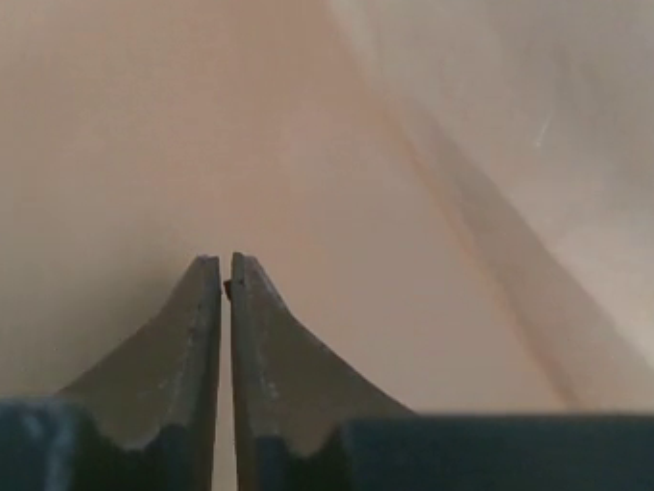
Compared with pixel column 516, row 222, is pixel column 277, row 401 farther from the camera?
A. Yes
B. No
B
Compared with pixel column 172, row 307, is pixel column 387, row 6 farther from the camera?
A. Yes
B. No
A
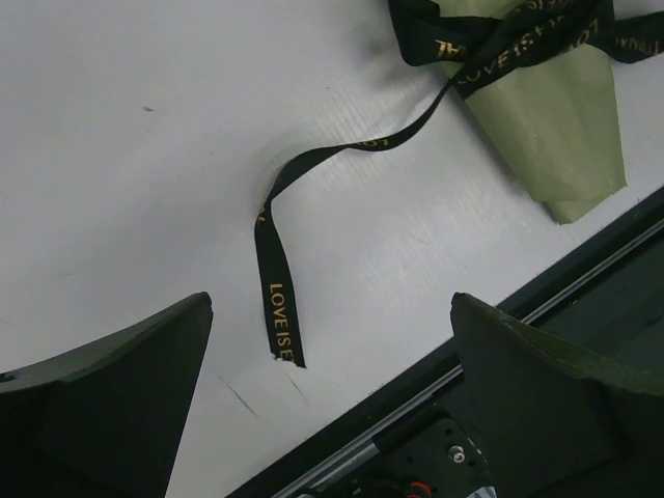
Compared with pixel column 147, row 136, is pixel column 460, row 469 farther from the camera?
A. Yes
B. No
A
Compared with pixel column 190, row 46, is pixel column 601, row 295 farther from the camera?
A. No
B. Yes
B
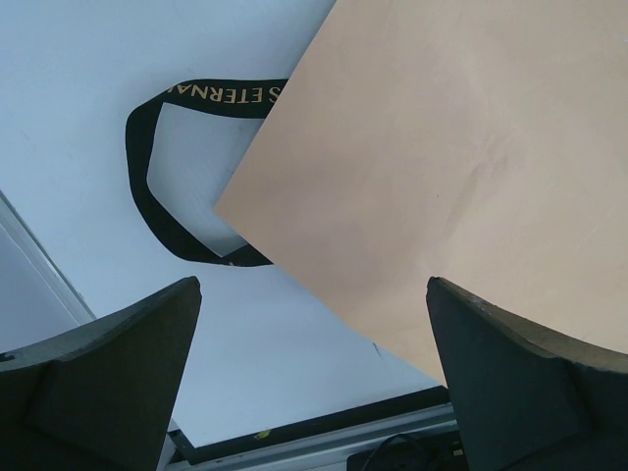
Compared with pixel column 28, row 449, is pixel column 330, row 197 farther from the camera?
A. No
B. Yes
B
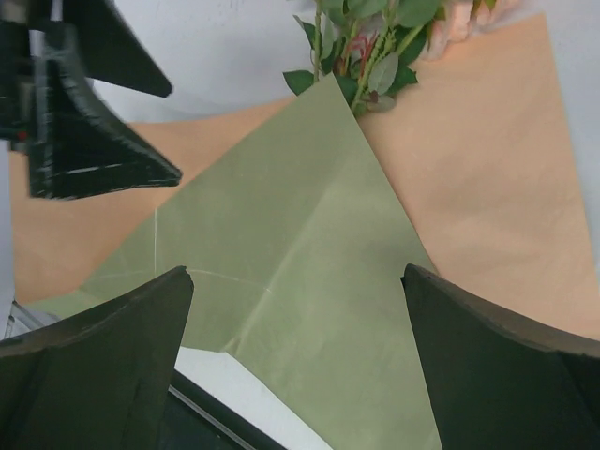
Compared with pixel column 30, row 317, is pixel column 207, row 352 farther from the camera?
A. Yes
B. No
B
